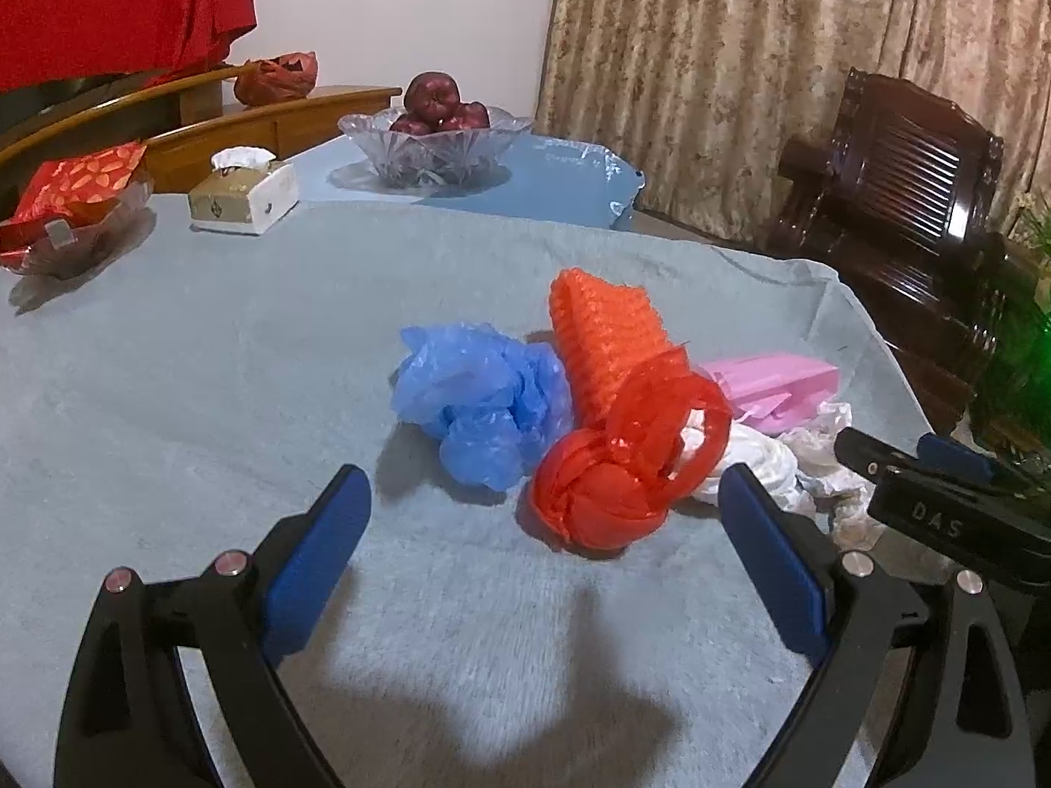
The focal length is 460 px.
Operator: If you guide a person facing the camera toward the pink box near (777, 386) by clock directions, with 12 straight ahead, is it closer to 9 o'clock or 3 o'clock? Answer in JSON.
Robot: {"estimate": "9 o'clock"}
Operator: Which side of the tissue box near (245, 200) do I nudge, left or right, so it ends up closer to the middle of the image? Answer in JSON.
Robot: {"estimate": "left"}
